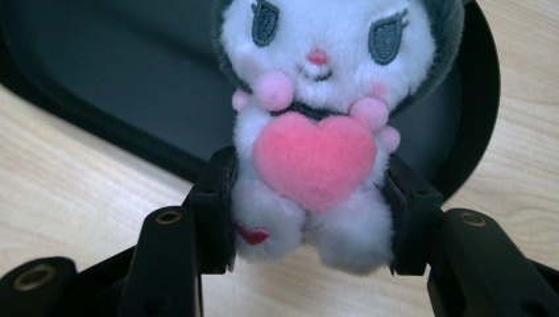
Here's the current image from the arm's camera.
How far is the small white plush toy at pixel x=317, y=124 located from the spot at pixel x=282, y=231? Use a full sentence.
The actual distance between the small white plush toy at pixel x=317, y=124 and the spot at pixel x=282, y=231 is close to 25 mm.
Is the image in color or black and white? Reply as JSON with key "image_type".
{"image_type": "color"}
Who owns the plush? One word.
Unknown
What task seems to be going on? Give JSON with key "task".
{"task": "gripping a plush toy near a black tray"}
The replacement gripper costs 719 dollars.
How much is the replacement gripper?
The replacement gripper costs 719 dollars.
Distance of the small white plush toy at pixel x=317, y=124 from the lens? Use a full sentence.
The depth of the small white plush toy at pixel x=317, y=124 is 64 mm.
